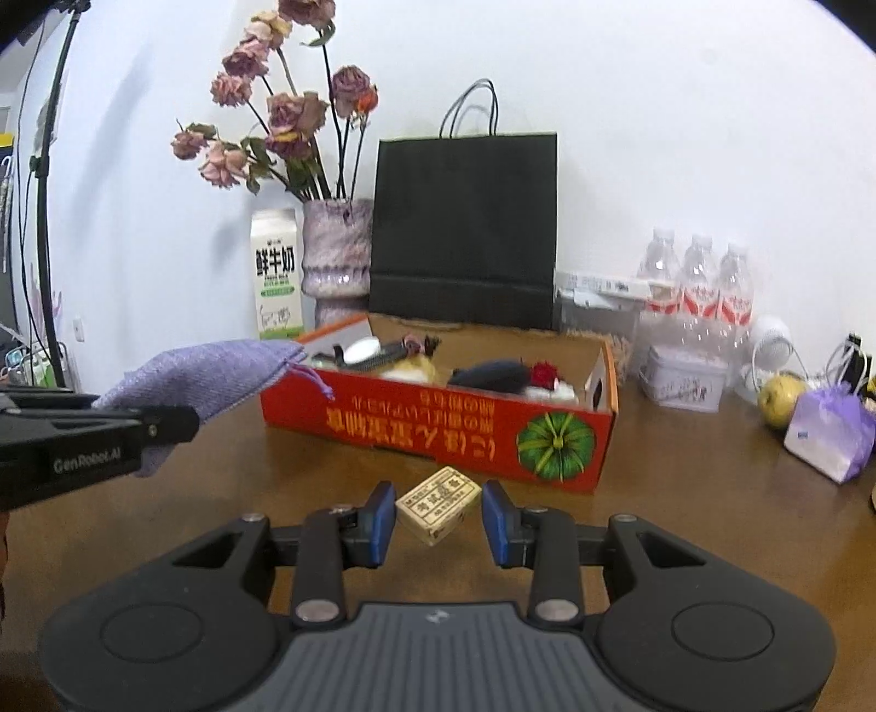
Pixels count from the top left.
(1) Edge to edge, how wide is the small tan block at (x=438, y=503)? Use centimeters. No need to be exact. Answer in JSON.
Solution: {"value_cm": 2}
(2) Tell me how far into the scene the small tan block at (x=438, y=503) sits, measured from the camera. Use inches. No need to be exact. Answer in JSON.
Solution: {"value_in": 6}
